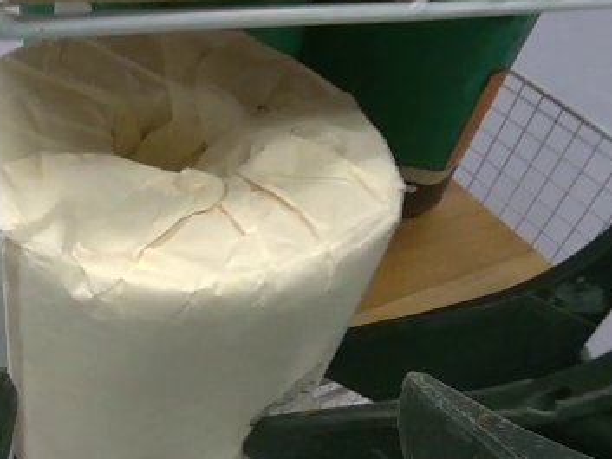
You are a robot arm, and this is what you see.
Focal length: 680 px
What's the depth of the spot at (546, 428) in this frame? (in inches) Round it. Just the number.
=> 6
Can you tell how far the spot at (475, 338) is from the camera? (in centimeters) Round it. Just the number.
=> 24
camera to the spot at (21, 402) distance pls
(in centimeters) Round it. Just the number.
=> 16
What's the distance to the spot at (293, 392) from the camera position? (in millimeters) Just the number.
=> 180
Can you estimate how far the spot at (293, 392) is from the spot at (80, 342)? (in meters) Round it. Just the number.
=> 0.06
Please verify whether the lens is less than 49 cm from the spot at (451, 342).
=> Yes.
